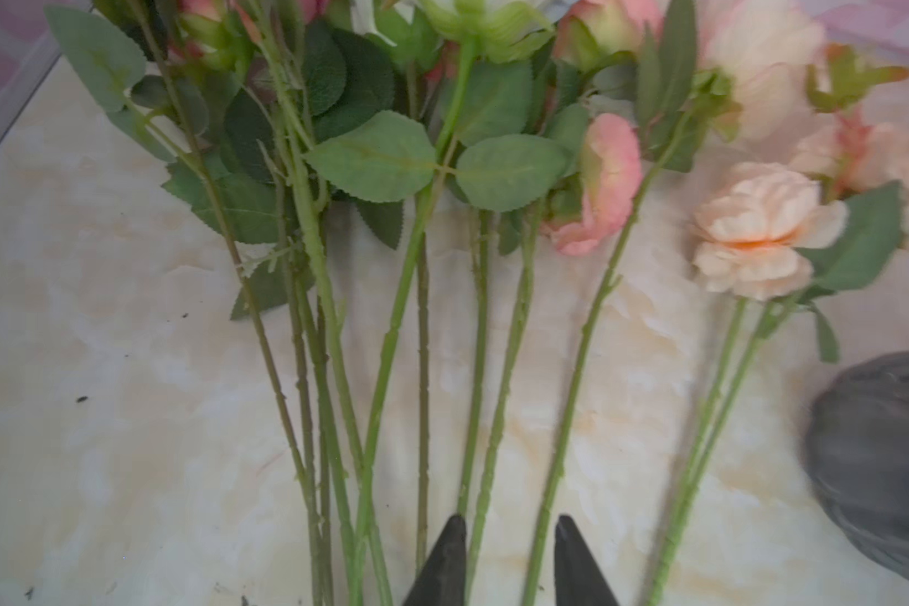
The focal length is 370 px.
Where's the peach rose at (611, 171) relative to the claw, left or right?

Looks like right.

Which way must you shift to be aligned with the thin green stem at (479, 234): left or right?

Left, judging by the image.

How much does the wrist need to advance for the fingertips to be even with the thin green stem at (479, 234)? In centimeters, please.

15.3 cm from the fingertips.

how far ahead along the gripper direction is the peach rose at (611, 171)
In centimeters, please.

12.9 cm in the pointing direction.

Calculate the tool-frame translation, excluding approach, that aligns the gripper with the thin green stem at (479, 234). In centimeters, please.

You'd move 1.4 cm to the left and 3.5 cm up.

